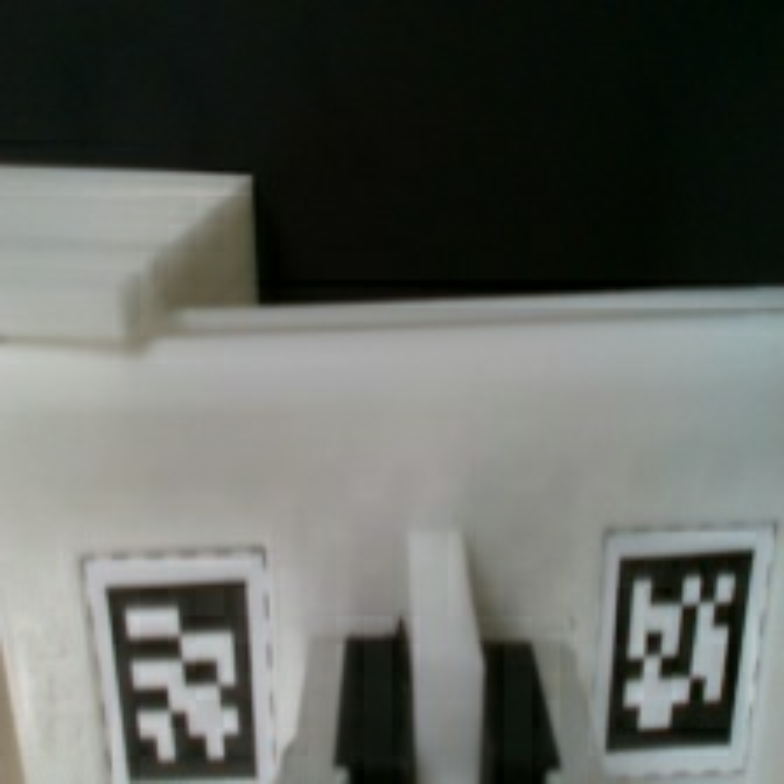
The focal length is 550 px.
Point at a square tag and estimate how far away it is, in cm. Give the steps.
Position in the image: (183, 642)
Edges: (100, 673), (271, 666)
Span in the image = sqrt((271 - 100)^2 + (673 - 666)^2) = 171 px
Real span: about 2.4 cm
Distance = focal length * real span / span in the image = 550 * 2.4 / 171 = 7.7 cm
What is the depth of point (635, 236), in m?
0.124
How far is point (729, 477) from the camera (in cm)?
7.4
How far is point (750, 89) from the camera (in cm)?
11.7
